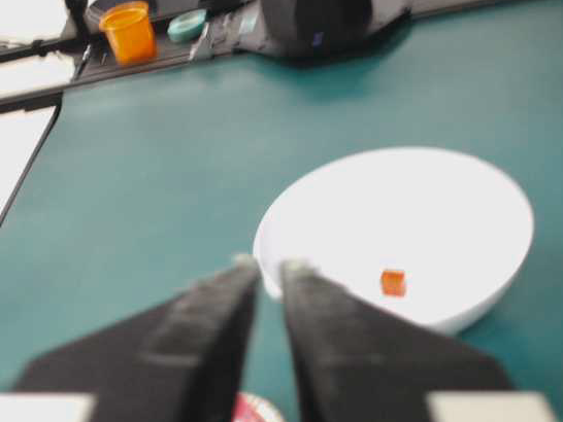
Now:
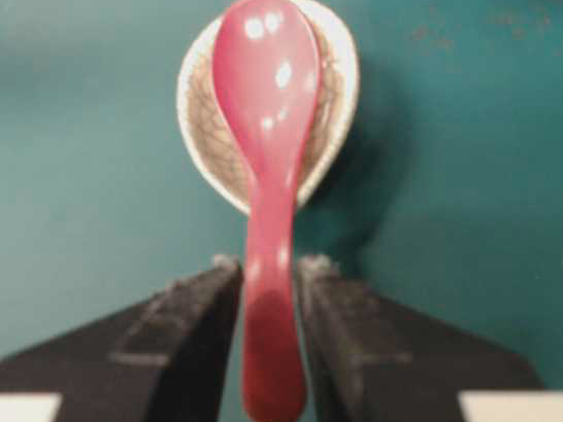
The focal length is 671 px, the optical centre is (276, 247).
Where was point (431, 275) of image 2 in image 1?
out of view
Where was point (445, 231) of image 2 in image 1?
out of view
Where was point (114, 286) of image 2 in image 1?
out of view
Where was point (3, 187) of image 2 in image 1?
out of view
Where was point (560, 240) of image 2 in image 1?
out of view
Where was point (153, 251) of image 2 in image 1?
out of view
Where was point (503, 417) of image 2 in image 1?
on the gripper
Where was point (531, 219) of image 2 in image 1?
out of view
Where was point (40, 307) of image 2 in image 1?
out of view
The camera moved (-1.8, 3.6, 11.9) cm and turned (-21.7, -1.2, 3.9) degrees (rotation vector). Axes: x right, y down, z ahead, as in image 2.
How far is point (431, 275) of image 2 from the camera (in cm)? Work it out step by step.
Match in image 1: out of view, so can't triangulate
Depth by eye: about 20.6 cm
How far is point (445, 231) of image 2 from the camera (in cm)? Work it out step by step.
Match in image 1: out of view, so can't triangulate
Depth by eye: about 21.2 cm
